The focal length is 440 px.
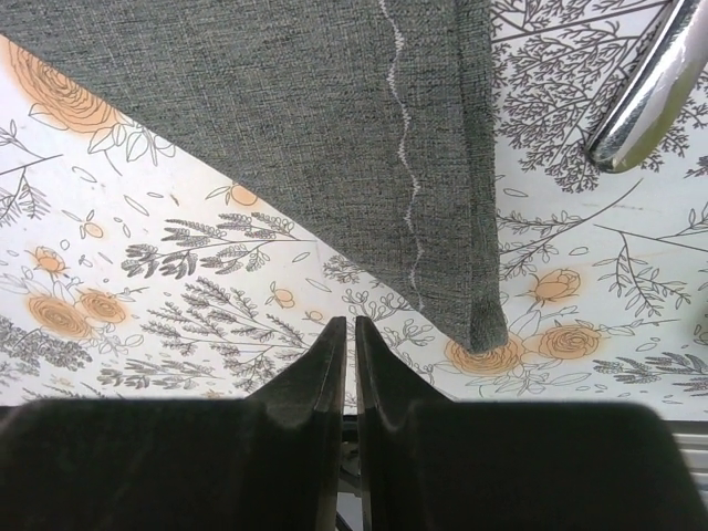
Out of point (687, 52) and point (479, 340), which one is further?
point (479, 340)

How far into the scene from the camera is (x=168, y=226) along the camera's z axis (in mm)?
204

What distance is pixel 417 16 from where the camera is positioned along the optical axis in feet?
0.412

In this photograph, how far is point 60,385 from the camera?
34.3 centimetres

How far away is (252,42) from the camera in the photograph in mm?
139

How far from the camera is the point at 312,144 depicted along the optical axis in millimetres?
159

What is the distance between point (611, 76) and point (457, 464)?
14.1cm

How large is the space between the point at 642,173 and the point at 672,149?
0.011 metres

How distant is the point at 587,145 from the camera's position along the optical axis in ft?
0.472

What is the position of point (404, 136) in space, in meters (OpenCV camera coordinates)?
(0.017, -0.046, 0.151)

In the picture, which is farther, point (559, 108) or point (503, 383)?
point (503, 383)

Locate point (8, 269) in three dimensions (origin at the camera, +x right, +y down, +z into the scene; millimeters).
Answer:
(-201, -1, 250)

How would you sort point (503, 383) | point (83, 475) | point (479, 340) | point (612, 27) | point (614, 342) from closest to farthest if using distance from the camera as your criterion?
point (83, 475) → point (612, 27) → point (479, 340) → point (614, 342) → point (503, 383)

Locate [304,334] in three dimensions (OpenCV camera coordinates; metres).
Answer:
(-0.028, 0.036, 0.242)

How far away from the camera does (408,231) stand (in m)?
0.168

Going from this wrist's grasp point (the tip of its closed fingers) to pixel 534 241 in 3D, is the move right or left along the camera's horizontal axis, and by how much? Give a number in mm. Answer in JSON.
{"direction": "right", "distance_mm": 74}

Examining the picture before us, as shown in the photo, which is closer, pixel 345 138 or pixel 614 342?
pixel 345 138

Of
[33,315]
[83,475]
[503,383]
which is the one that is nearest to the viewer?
[83,475]

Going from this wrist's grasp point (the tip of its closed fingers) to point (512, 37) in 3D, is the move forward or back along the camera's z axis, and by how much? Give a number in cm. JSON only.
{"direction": "back", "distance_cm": 2.2}

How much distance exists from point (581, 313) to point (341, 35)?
0.154 m

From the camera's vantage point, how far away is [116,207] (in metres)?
0.202

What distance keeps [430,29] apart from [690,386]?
0.215m

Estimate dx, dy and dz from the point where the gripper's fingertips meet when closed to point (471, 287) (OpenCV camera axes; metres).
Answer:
(0.048, -0.013, 0.023)

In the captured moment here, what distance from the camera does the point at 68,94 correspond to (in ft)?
0.545

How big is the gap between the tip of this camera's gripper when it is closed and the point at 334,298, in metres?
0.069

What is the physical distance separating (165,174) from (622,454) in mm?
191

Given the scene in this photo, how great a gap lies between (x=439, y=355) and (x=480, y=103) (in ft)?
0.451
